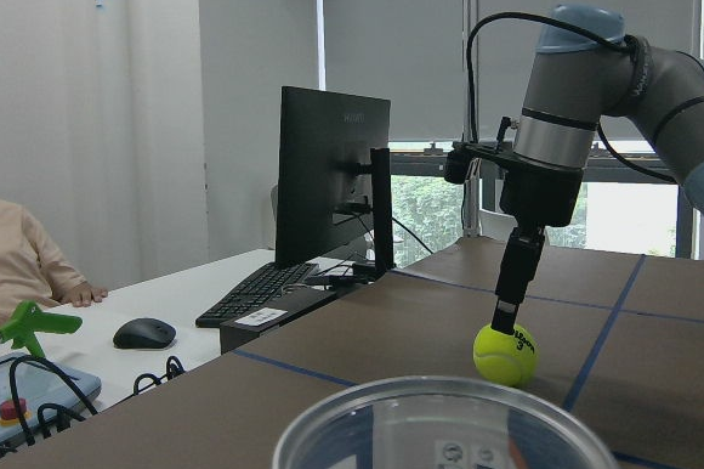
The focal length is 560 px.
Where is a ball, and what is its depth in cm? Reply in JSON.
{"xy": [504, 357], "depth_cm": 58.4}
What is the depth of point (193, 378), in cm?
63.1
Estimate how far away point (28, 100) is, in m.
2.265
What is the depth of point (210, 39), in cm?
222.8
